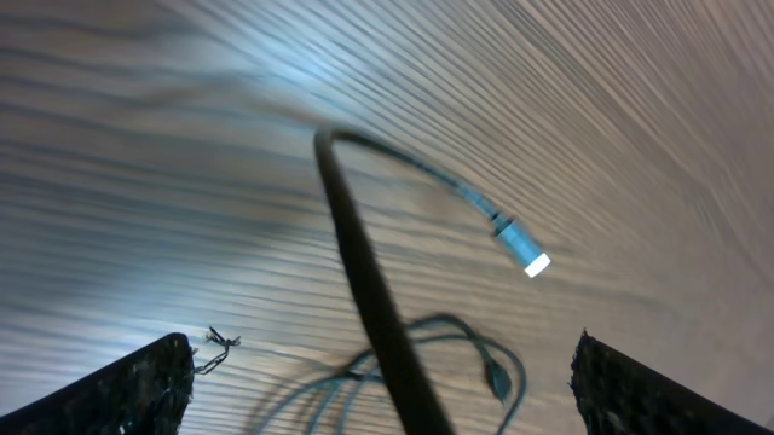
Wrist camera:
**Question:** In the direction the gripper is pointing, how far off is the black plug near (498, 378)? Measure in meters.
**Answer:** 0.146 meters.

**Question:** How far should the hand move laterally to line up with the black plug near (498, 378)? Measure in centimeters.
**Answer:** Approximately 8.6 centimeters to the right.

